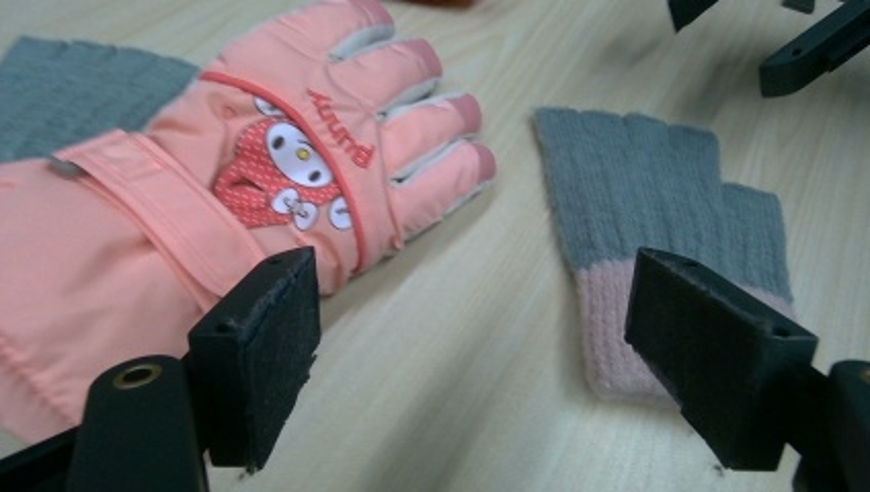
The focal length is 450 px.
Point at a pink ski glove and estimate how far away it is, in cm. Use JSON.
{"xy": [349, 158], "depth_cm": 16.7}
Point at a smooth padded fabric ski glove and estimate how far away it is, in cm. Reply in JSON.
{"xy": [302, 152], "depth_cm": 16.3}
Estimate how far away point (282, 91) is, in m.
0.160
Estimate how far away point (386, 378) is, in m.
0.159
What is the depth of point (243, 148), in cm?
15.5
